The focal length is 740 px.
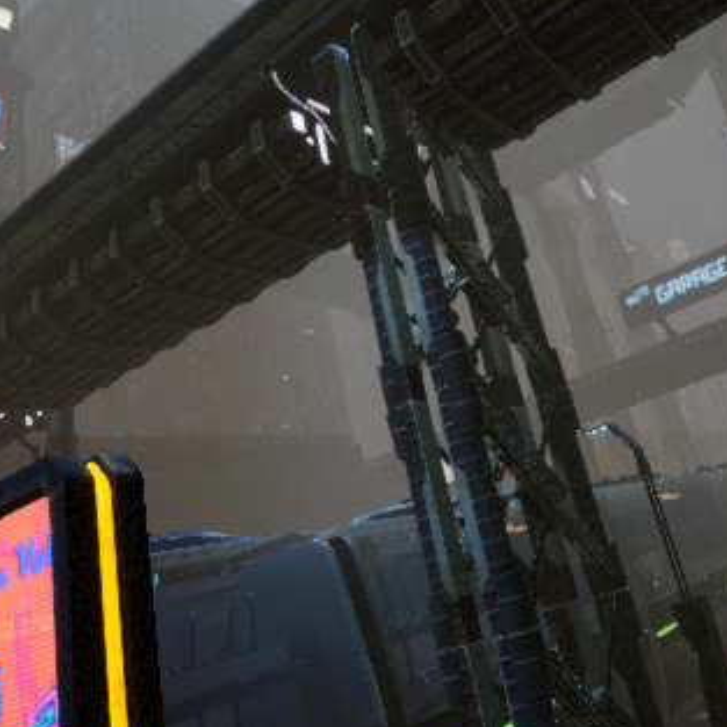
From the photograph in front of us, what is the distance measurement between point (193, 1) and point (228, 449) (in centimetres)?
4852

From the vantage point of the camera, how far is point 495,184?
12495mm

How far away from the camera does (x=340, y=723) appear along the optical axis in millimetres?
10550

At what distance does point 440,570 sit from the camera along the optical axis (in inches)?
374

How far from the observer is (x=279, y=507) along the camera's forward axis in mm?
42516

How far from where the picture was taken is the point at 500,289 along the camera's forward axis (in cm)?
1118

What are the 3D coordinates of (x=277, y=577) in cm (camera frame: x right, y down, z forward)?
(-111, 301, 1161)

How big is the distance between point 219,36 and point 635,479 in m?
16.2

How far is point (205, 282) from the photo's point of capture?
49.4 feet

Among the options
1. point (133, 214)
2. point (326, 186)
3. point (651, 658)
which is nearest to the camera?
point (326, 186)

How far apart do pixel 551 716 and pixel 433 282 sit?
17.5 ft

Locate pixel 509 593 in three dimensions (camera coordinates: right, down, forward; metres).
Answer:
(1.74, 2.60, 8.72)

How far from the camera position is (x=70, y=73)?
2623 inches

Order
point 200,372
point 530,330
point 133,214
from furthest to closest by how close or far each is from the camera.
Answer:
point 200,372
point 133,214
point 530,330

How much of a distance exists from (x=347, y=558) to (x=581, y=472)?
3640 mm

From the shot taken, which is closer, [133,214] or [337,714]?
[337,714]

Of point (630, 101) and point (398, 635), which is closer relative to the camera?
point (398, 635)

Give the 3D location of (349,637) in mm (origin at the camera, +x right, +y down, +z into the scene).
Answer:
(-70, 3570, 10562)

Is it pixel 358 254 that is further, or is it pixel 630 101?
pixel 630 101

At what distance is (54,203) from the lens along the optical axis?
49.2 ft

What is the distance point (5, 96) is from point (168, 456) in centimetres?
2720

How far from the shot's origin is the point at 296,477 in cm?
4402

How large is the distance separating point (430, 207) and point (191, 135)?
4940 mm
